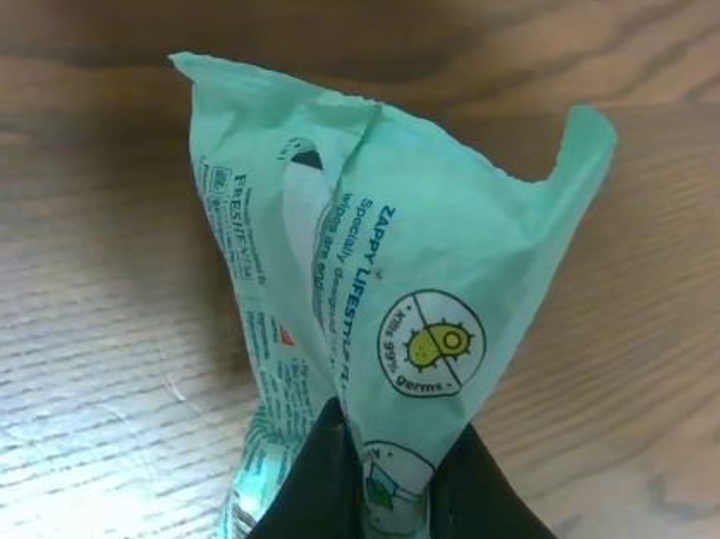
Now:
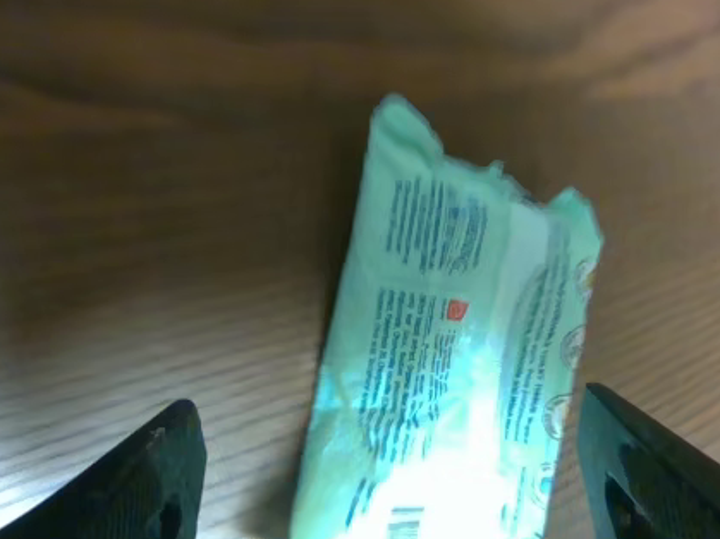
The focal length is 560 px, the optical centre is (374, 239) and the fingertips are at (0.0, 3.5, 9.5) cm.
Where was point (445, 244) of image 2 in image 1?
[245, 256]
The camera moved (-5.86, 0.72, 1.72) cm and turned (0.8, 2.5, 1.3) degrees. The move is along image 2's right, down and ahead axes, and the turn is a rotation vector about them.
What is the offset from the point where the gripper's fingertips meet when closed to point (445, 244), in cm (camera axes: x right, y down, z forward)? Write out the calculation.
Match in image 1: (245, 256)
Lens distortion: small
Corrected for the turn = (245, 256) rotated by (-0.8, -2.5, -1.3) degrees = (219, 267)
Shift in x = 219 - 445 = -226 px
Pixels from centre = 219 - 374 = -155 px
Depth = (focal length × move right - pixels from centre × move ahead) / shift = (560 × (-5.86) - (-155) × 1.72) / (-226) = (-3281.6 - (-266.6)) / (-226) = -3015 / (-226) = 13.3 cm
Right of the camera = (x - centre x) × depth / focal length = (445 - 374) × 13.3 / 560 = 1.7 cm
Down from the camera = (y - centre y) × depth / focal length = (244 - 239) × 13.3 / 560 = 0.1 cm
From the fingertips = (right, down, depth) - fingertips = (1.7, 0.1, 13.3) - (0.0, 3.5, 9.5) = (1.7, -3.4, 3.8) cm
Between the fingers? no
